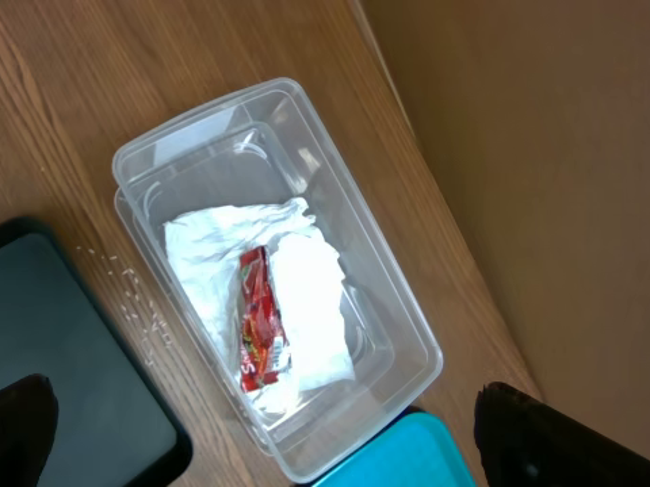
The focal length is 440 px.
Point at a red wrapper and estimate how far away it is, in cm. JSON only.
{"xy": [264, 360], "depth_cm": 41.0}
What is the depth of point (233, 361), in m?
0.42
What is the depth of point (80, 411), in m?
0.40
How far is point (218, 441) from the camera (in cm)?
44.5
